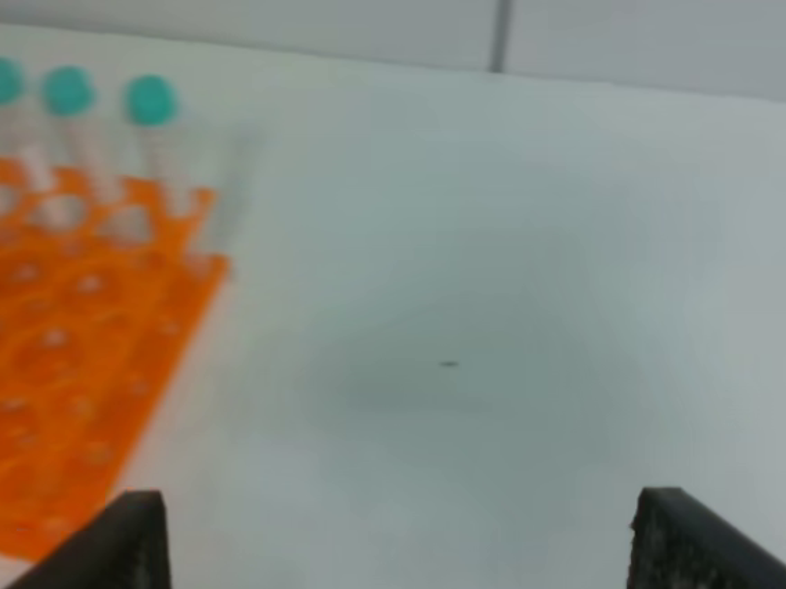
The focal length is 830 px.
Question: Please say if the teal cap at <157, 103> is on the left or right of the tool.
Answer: Compared with the jaws, the teal cap at <157, 103> is off to the left.

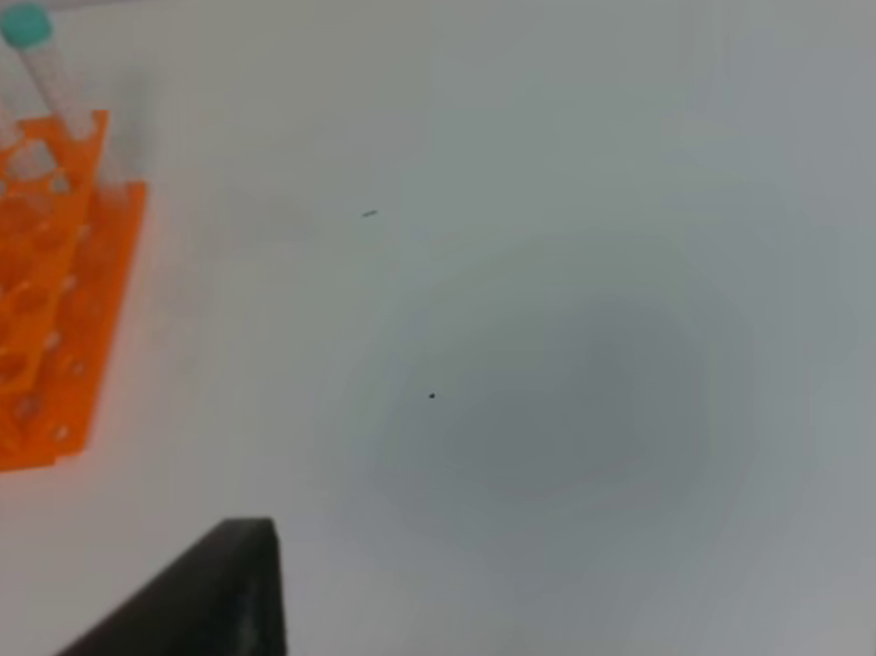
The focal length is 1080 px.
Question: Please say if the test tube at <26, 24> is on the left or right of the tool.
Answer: Compared with the jaws, the test tube at <26, 24> is off to the left.

